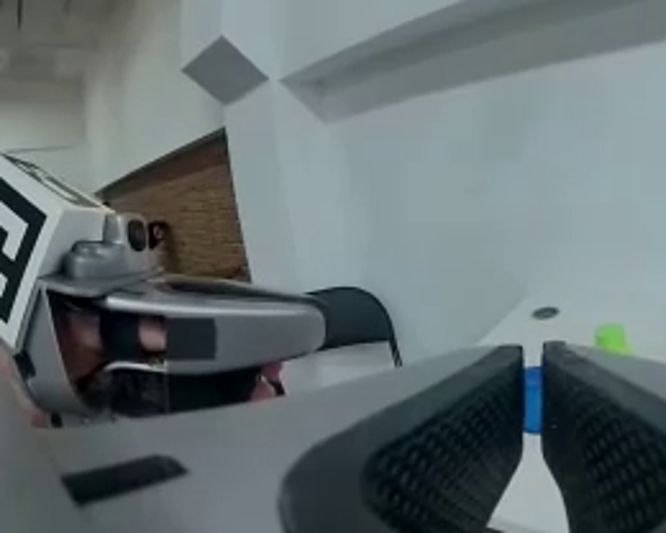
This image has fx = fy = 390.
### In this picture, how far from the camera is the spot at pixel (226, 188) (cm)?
219.3 centimeters.

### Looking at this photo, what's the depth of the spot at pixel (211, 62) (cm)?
129.9 centimeters.

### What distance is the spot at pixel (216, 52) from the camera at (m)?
1.227 meters.

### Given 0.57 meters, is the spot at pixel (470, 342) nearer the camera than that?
No.

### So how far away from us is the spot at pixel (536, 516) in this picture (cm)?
40.1 centimeters.

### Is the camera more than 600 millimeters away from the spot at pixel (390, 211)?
Yes.

